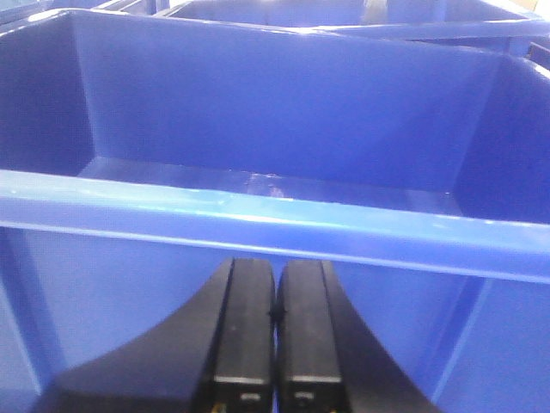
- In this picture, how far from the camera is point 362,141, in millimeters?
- approx. 479 millimeters
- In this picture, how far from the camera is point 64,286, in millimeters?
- approx. 187 millimeters
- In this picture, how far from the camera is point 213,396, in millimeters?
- approx. 74 millimeters
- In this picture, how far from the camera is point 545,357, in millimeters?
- approx. 199 millimeters
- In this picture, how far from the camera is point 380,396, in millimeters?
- approx. 67 millimeters
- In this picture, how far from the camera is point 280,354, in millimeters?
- approx. 81 millimeters
